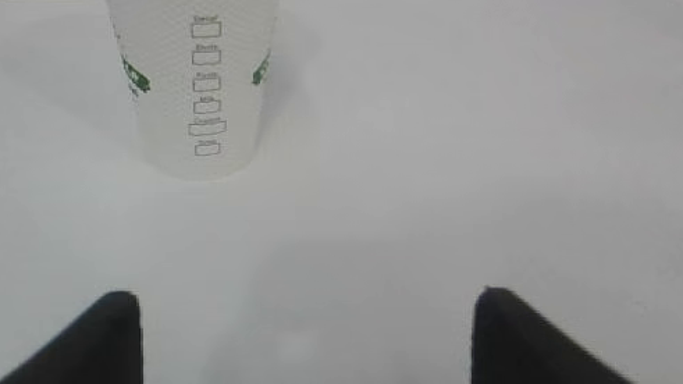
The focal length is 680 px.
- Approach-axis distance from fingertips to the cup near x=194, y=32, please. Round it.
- 17cm
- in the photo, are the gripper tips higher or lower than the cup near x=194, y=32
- Lower
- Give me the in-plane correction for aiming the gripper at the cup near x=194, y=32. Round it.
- Left: 5cm and up: 3cm
